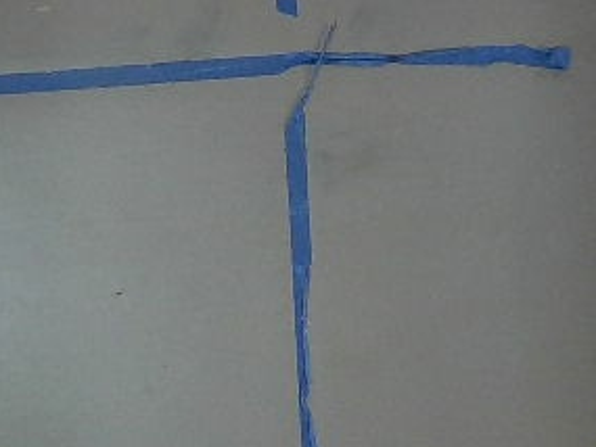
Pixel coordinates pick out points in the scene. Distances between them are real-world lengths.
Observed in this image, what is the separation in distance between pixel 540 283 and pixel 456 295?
0.042 meters

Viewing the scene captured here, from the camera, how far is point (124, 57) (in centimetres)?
46.7

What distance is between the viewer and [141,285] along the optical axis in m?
0.491

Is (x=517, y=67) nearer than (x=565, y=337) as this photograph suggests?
Yes

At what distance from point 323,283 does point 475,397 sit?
0.099 meters

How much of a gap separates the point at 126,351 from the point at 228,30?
0.171m

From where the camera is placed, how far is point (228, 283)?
49.5 centimetres

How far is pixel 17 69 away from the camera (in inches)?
18.24

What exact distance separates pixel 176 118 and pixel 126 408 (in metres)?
0.152

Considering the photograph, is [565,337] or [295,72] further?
[565,337]

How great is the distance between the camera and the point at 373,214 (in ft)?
1.619

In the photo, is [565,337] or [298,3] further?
[565,337]

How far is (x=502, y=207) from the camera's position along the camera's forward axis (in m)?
0.498

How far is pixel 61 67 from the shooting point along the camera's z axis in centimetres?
46.5

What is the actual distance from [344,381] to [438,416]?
5.2 cm

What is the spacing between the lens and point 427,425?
518 mm

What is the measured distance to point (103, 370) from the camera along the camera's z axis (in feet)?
1.638

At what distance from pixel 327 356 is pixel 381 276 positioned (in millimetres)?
49

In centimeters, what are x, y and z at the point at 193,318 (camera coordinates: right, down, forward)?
(-5.3, 4.8, 49.7)

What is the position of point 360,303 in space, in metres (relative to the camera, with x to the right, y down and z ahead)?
(0.031, 0.040, 0.502)

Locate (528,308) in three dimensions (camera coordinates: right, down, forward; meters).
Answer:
(0.116, 0.042, 0.510)
